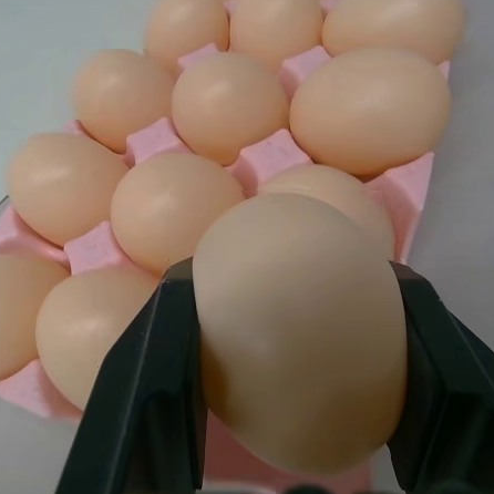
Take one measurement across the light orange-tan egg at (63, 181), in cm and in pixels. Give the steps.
True span ≈ 3.6 cm
Edges: (38, 232), (85, 137)
Apparent span = √((85 − 38)² + (232 − 137)²) = 106 px
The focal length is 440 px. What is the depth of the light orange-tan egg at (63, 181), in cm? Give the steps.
Depth = focal length × true span ÷ apparent span = 440 × 3.6 ÷ 106 = 14.9 cm
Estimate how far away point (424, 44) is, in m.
0.148
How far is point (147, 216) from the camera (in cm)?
12.1
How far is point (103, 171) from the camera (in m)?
0.147
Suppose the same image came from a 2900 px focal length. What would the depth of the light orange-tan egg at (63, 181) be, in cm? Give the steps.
Depth = focal length × true span ÷ apparent span = 2900 × 3.6 ÷ 106 = 98.5 cm
